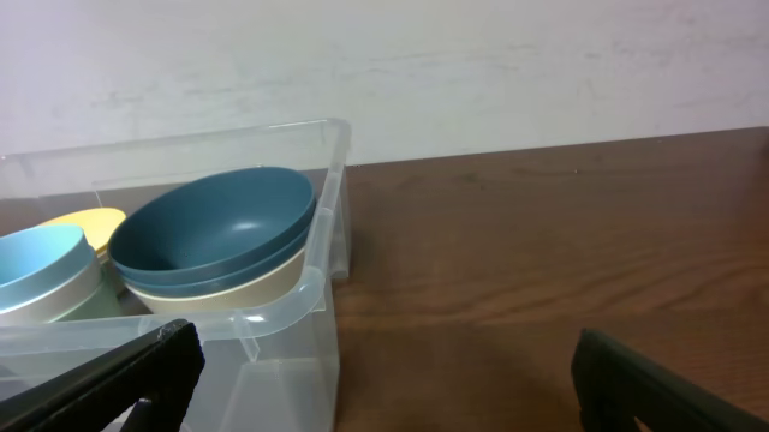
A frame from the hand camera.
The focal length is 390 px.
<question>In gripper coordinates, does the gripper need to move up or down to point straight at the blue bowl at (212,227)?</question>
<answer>Down.</answer>
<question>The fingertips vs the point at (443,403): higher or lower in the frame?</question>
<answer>Higher.</answer>
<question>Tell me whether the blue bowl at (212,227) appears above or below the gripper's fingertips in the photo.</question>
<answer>Above.</answer>
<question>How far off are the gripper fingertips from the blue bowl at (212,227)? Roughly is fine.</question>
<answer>331 millimeters.</answer>
